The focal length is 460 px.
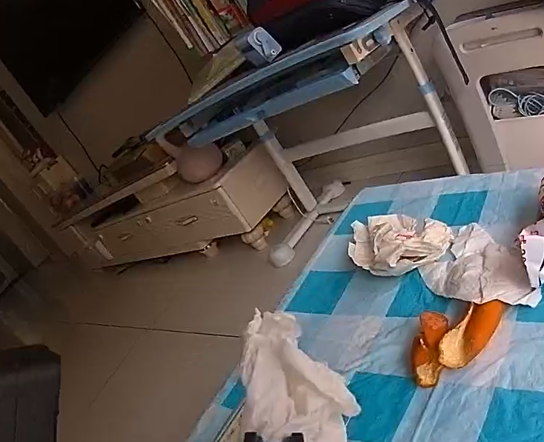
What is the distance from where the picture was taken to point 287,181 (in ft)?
5.16

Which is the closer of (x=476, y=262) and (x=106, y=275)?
(x=476, y=262)

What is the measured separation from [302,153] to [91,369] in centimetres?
118.0

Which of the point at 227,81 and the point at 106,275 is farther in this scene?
the point at 106,275

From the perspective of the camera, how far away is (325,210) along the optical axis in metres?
1.60

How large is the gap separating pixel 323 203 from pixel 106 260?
1440 mm

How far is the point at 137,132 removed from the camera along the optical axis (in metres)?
2.24

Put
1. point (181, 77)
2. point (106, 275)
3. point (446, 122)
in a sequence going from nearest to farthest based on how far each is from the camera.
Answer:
point (446, 122) < point (181, 77) < point (106, 275)

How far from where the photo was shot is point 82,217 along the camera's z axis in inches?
91.68

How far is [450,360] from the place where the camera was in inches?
10.47

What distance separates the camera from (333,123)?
157.2cm

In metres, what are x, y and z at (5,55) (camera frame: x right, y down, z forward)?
(-1.501, -1.066, 2.215)

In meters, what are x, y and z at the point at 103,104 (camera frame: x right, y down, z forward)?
(-0.860, -0.646, 2.233)

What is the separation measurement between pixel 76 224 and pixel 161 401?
5.242 ft

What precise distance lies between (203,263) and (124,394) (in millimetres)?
661

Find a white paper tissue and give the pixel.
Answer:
(293, 389)

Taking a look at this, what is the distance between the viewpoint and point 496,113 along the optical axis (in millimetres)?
1021

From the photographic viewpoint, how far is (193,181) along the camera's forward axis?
1.63m
